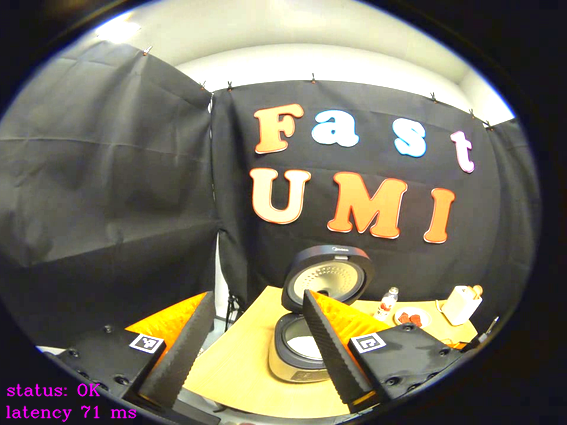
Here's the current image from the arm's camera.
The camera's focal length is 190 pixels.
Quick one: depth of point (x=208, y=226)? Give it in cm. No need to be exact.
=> Around 96 cm.
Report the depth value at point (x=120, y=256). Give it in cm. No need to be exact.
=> Around 43 cm.
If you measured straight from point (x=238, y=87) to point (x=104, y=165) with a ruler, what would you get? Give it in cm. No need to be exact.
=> Around 98 cm.
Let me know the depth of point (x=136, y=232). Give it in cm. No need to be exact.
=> Around 51 cm.
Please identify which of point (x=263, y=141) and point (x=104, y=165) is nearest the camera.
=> Point (x=104, y=165).
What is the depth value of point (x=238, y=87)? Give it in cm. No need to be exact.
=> Around 94 cm.
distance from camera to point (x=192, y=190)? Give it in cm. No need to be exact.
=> Around 85 cm.
